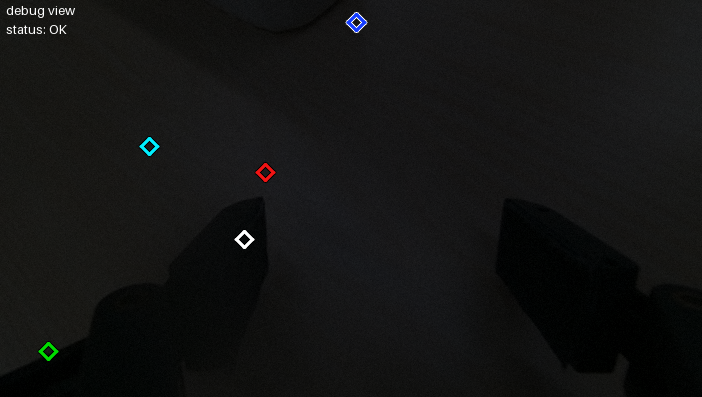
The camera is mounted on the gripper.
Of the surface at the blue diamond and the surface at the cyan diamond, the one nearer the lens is the surface at the cyan diamond.
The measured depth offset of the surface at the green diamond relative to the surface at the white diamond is 1.1 inches.
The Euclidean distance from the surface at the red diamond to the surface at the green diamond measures 3.3 inches.
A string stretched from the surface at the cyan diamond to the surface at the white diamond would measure 3.3 inches.
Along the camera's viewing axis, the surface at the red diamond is 5.0 inches out.
